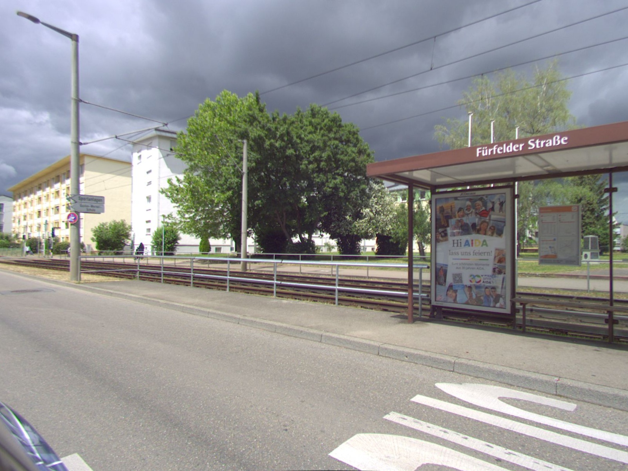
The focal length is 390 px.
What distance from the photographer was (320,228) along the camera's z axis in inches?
1283

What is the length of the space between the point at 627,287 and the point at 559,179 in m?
9.28

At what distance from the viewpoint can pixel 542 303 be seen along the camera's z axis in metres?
5.31

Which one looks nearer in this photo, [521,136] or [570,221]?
[521,136]

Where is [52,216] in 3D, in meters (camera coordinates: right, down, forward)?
(-47.29, -3.44, 73.51)

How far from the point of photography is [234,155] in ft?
89.9

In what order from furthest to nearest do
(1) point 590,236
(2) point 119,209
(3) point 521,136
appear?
(2) point 119,209 > (1) point 590,236 > (3) point 521,136

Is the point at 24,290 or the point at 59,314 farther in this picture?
the point at 24,290

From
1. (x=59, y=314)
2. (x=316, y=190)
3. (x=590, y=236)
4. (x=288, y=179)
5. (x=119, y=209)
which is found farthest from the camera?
(x=119, y=209)

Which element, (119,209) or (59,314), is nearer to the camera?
(59,314)

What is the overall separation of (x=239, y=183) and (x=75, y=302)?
16061 mm

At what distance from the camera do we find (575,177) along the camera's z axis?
5.26m

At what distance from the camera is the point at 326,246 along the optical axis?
5185 centimetres

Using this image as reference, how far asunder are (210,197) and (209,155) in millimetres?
6118

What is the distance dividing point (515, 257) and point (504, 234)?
37cm

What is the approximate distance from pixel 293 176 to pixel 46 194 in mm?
69878

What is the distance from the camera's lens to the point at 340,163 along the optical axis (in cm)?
2933

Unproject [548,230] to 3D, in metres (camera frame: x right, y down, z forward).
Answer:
(3.34, -0.07, 5.42)

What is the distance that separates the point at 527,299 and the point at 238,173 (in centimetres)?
2200

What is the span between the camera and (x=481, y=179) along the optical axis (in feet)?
20.3

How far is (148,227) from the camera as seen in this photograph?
4259 centimetres

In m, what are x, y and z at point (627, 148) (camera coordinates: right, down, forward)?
(3.49, -0.94, 4.19)

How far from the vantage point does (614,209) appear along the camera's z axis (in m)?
4.92
